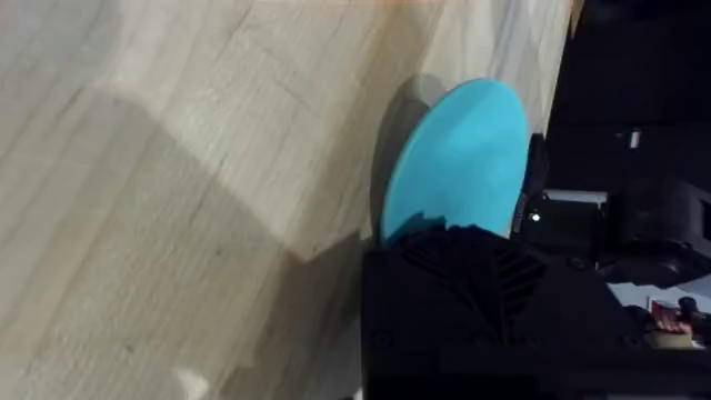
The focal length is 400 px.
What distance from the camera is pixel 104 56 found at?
0.08m

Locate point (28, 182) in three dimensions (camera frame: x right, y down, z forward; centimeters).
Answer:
(-5.9, -0.4, 7.4)

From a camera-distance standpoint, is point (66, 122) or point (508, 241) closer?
point (66, 122)

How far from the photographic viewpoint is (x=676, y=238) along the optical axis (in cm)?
31.4

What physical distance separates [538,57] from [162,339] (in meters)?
0.45

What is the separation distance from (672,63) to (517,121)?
89.00 inches

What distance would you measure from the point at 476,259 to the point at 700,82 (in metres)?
2.36

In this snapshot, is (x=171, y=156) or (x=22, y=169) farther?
(x=171, y=156)

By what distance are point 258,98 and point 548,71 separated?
46.8cm

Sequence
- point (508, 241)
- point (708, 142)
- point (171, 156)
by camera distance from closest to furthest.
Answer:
point (171, 156), point (508, 241), point (708, 142)

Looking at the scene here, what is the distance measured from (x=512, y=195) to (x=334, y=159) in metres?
0.11

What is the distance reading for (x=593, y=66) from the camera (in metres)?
2.06

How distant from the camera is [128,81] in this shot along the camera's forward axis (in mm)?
86

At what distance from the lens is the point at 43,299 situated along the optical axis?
0.08 m

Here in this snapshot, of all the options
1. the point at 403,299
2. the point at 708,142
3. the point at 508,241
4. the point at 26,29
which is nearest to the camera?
the point at 26,29

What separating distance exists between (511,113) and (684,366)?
0.412 feet

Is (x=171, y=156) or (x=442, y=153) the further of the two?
(x=442, y=153)

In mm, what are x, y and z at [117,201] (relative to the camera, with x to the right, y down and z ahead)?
(-51, -1, 87)

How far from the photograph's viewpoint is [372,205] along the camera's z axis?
0.553 ft

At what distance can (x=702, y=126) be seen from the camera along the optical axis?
1948mm

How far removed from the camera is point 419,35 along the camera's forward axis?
0.20 metres

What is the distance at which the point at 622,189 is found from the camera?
37.5cm

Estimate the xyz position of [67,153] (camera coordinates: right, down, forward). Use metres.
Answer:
(-0.055, -0.010, 0.078)
